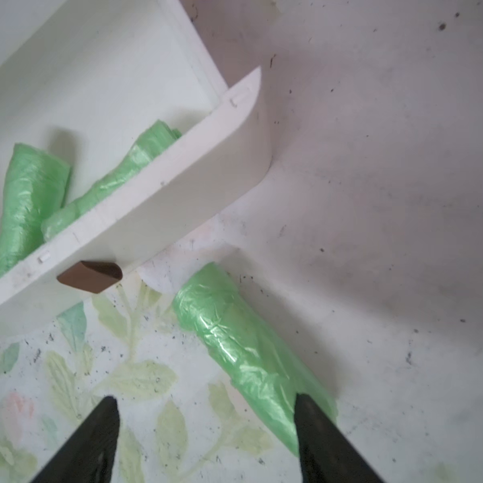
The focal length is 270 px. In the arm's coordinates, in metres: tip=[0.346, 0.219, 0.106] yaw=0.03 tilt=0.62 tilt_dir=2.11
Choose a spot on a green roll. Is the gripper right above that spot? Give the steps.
Green roll: at (235, 347)
Where the gripper would land: (240, 357)
Offset right in the picture ≈ -0.003 m
Offset up in the picture ≈ 0.005 m
Picture right, in the arm's axes = (cos(yaw), sin(yaw)) = (cos(0.03), sin(0.03)) = (1.000, 0.030)
Picture up, in the arm's axes = (-sin(yaw), cos(yaw)) = (-0.030, 1.000)
Move = offset right · picture right + offset up · picture up = -0.003 · (1.000, 0.030) + 0.005 · (-0.030, 1.000) = (-0.003, 0.005) m
Target = tip + move = (0.346, 0.219) + (-0.003, 0.005) = (0.343, 0.224) m
Distance to move = √((-0.003)² + 0.005²) = 0.006 m
Lined up (within 0.02 m)? 0.006 < 0.02, so yes
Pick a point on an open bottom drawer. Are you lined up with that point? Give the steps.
Open bottom drawer: at (159, 196)
Where the gripper would land: (240, 357)
Offset right in the picture ≈ -0.033 m
Offset up in the picture ≈ 0.078 m
Picture right, in the arm's axes = (cos(yaw), sin(yaw)) = (cos(0.03), sin(0.03)) = (1.000, 0.030)
Picture up, in the arm's axes = (-sin(yaw), cos(yaw)) = (-0.030, 1.000)
Move = offset right · picture right + offset up · picture up = -0.033 · (1.000, 0.030) + 0.078 · (-0.030, 1.000) = (-0.035, 0.077) m
Target = tip + move = (0.346, 0.219) + (-0.035, 0.077) = (0.311, 0.296) m
Distance to move = √((-0.035)² + 0.077²) = 0.085 m
Lined up (within 0.02 m)? 0.085 ≥ 0.02, so no
